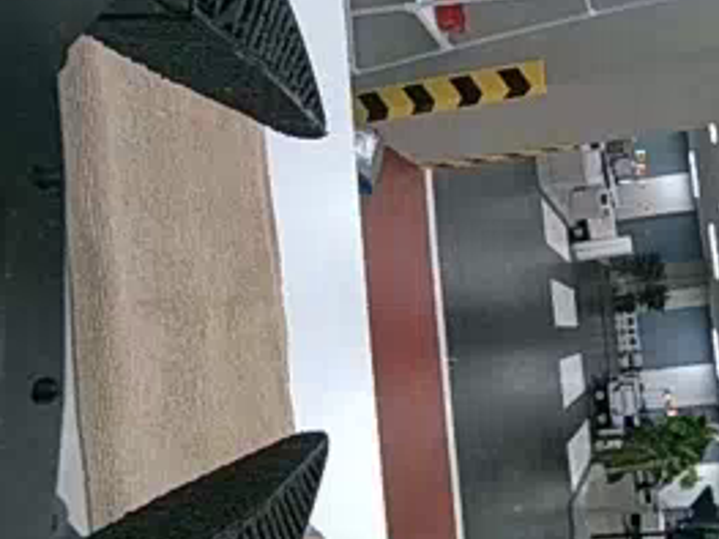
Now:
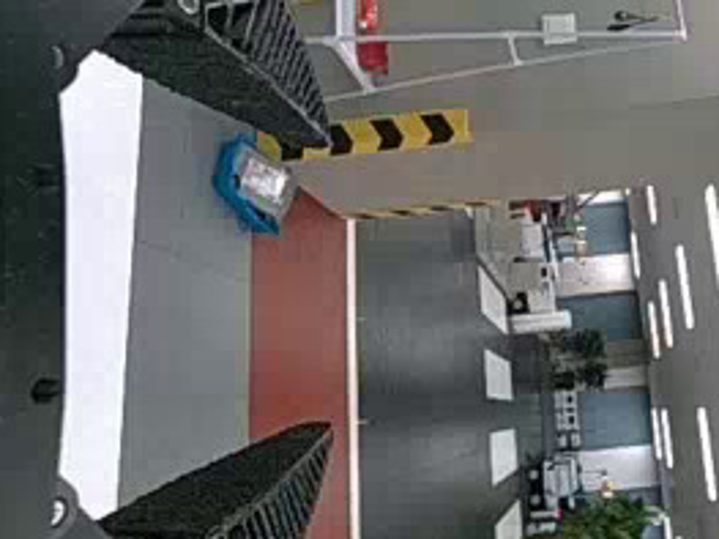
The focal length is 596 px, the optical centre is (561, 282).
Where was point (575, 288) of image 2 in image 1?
[634, 212]
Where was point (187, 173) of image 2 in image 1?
hidden
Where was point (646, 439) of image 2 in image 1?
[706, 358]
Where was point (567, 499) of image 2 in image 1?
[632, 417]
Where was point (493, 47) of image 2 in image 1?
[567, 1]
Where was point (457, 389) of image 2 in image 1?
[529, 320]
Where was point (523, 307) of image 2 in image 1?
[584, 235]
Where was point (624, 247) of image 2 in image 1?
[683, 167]
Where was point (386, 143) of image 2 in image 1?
[466, 99]
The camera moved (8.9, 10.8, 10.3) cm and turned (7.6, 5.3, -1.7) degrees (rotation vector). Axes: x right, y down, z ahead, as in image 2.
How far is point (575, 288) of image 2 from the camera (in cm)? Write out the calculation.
Same point in image 1: (634, 212)
Lens distortion: small
With the camera's turn undone = (634, 212) rotated by (-7.6, -5.3, 1.7) degrees = (579, 293)
Disparity in y = 293 - 288 = 5 px, too small to triangulate
Depth ~ 1343.1 cm
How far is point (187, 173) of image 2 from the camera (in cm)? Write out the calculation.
Same point in image 1: hidden, so can't triangulate
Depth ~ 182.0 cm
